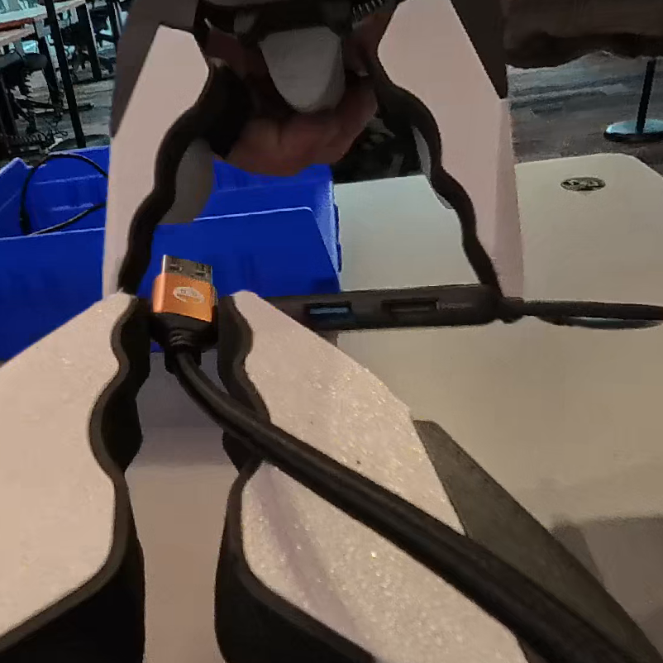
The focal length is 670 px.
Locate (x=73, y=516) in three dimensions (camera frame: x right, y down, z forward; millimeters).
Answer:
(-31, 22, 73)

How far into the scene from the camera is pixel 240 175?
0.60m

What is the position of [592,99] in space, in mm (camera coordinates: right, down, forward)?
(1200, -1125, 3720)

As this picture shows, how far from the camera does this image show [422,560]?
0.07 m

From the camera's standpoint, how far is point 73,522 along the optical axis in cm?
7.2

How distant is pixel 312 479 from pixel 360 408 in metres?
0.02

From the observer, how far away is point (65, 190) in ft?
1.96

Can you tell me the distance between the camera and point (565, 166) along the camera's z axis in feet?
2.39

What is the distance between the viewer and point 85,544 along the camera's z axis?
7.0 centimetres

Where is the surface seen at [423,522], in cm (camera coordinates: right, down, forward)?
(0.9, 2.2, 7.9)

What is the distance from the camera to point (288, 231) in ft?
1.36

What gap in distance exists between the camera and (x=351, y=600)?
70 millimetres

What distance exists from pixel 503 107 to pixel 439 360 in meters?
0.25

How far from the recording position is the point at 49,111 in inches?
183.13
